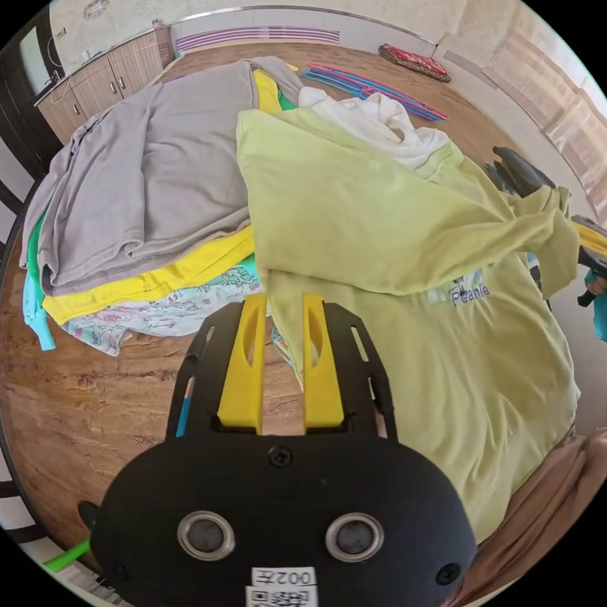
<question>does the spot at <288, 281> sit closer to the lens than the spot at <453, 293> does</question>
<answer>Yes.</answer>
<question>does the spot at <329, 313> sit closer to the lens than the spot at <154, 128> does</question>
<answer>Yes.</answer>
<question>Compute the depth of the spot at <300, 112> in camera coordinates. No need to be exact.</question>
<answer>12in.</answer>
<question>What's the depth to the spot at <437, 198>? No need to be exact.</question>
<answer>13in.</answer>
<question>How far into the scene is the spot at <334, 131>, counting from the camera? No need to be exact.</question>
<answer>13in.</answer>
<question>What distance is there between the spot at <334, 131> and the spot at <329, 313>? No need to be exact.</question>
<answer>16in.</answer>
